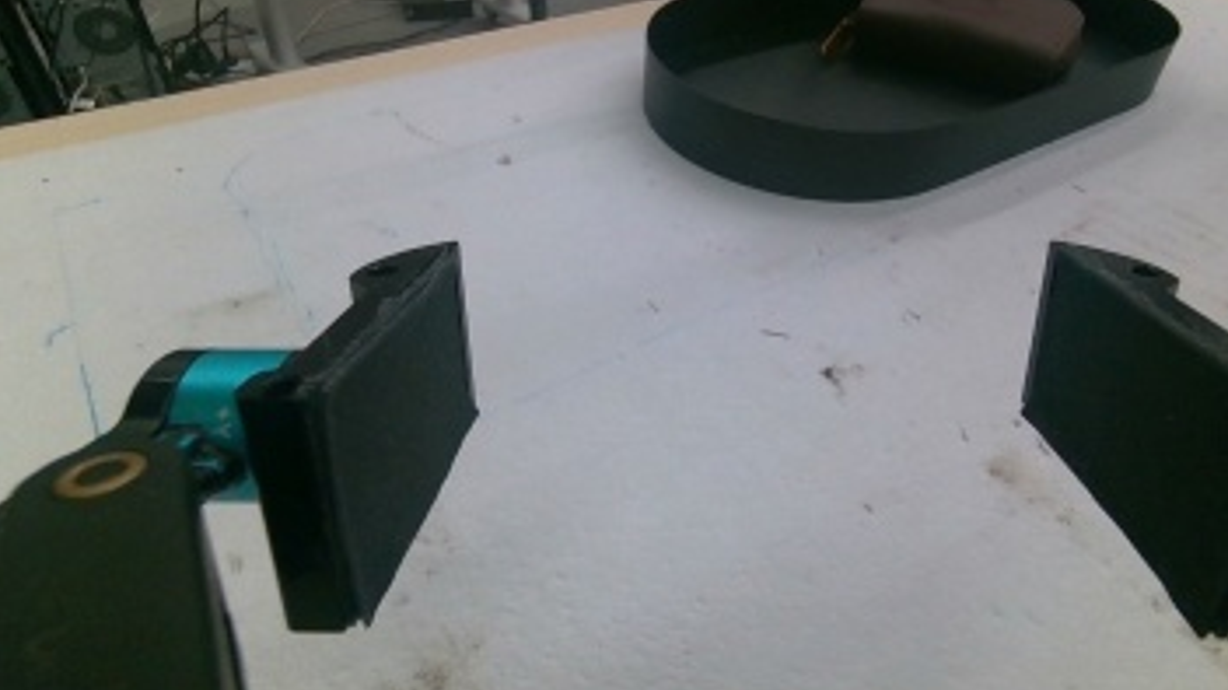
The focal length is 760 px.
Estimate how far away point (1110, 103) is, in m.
0.350
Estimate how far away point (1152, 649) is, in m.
0.162
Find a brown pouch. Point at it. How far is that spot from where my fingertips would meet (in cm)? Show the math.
Where the fingertips would meet: at (747, 330), depth ≈ 11.4 cm
Brown pouch: at (967, 26), depth ≈ 36.9 cm
Forward = object depth - fingertip depth = 36.9 - 11.4 = 25.5 cm
Right of the fingertips ≈ 12.9 cm
Down from the fingertips ≈ -13.1 cm
Distance = √(forward² + right² + down²) = √(25.5² + 12.9² + (-13.1)²) = 31.4 cm
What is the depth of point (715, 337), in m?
0.228
